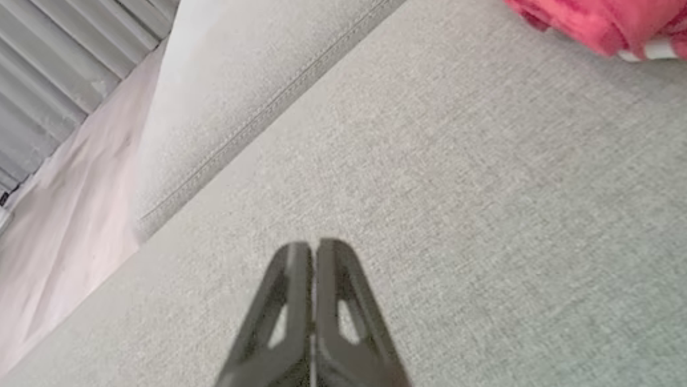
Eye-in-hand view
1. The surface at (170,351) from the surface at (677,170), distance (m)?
0.223
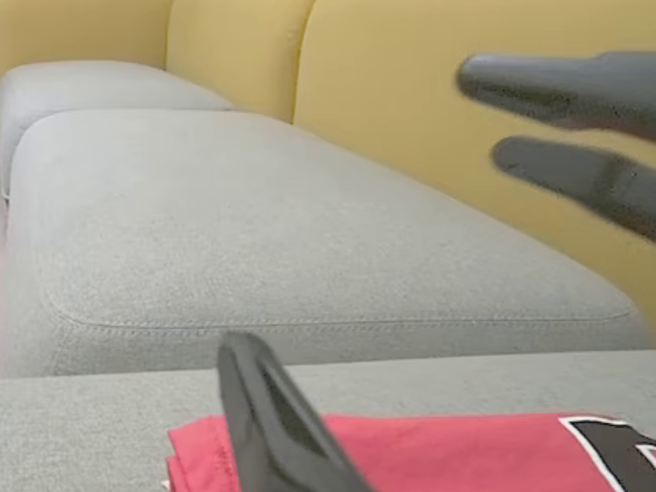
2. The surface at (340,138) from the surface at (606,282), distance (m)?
0.754
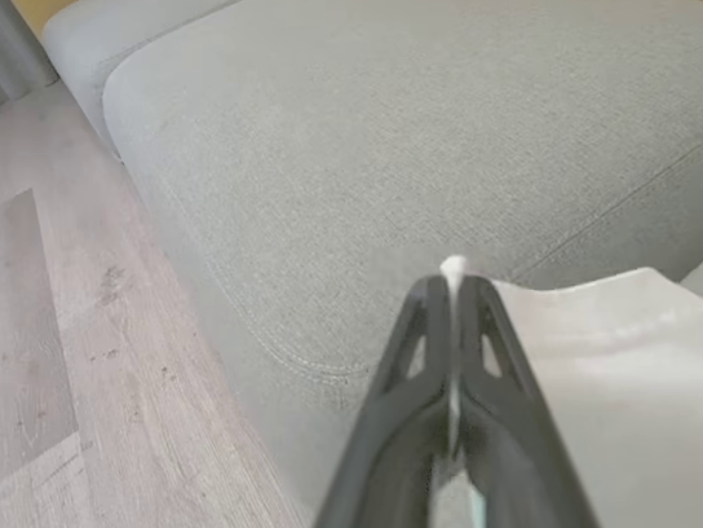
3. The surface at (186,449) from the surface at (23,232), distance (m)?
1.072
